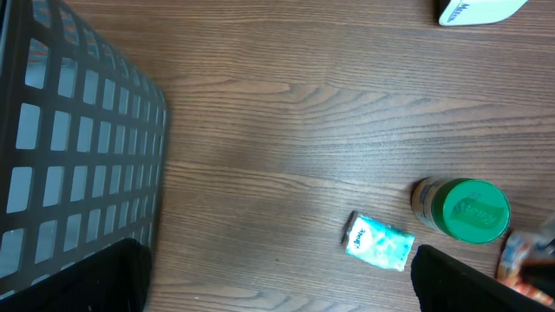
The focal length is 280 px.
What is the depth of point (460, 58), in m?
0.37
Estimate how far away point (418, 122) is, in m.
0.37
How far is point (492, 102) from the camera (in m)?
0.36
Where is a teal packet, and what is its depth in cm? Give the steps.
Position in the image: (376, 243)
Edge pixels: (347, 230), (407, 256)
Size in pixels = √((407 - 347)² + (256 - 230)²) = 65 px
True size ≈ 7.7 cm
Depth = focal length × true size / size in pixels = 280 × 7.7 / 65 = 33.2 cm
